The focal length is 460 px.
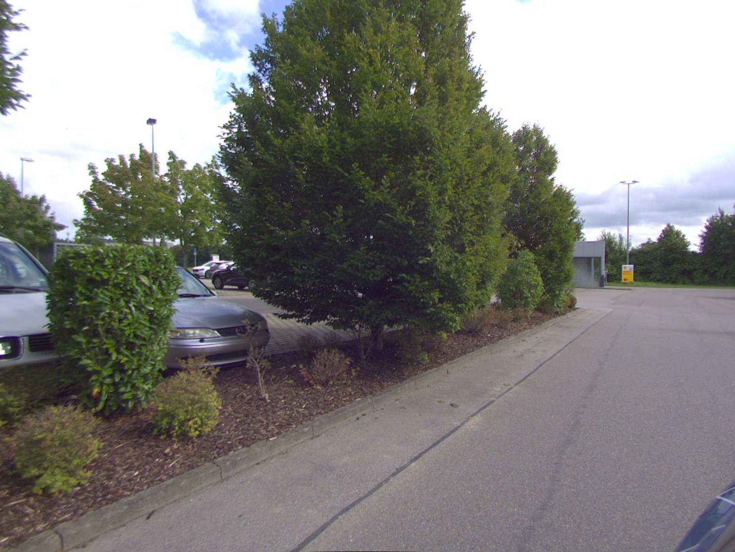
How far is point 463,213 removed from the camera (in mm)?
5680

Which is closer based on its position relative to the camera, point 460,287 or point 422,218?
point 422,218

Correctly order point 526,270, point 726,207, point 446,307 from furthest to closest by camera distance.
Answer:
1. point 726,207
2. point 526,270
3. point 446,307

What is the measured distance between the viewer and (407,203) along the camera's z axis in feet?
16.5

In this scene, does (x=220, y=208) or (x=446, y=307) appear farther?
(x=220, y=208)

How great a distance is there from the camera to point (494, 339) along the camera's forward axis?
28.9ft

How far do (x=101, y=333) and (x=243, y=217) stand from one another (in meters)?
2.84

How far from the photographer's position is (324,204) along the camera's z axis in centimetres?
532

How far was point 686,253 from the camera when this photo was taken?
56.3 metres

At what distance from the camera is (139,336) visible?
12.6 feet

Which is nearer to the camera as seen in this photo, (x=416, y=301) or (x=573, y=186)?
(x=416, y=301)

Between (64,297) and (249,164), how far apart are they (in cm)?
283

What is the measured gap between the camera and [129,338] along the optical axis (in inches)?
150

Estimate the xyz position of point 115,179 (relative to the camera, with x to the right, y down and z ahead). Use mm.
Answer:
(-13297, -4908, 23966)

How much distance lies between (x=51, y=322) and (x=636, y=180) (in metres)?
63.5

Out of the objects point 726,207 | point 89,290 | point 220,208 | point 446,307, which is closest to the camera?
point 89,290

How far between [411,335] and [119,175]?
22.6 m

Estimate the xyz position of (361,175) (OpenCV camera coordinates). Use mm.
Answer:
(-71, -1103, 5218)

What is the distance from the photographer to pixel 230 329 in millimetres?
5535

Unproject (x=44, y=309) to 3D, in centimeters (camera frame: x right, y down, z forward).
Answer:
(-277, 28, 389)

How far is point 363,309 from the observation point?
219 inches

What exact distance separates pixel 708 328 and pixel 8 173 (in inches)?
1648

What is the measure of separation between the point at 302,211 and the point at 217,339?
5.81 feet
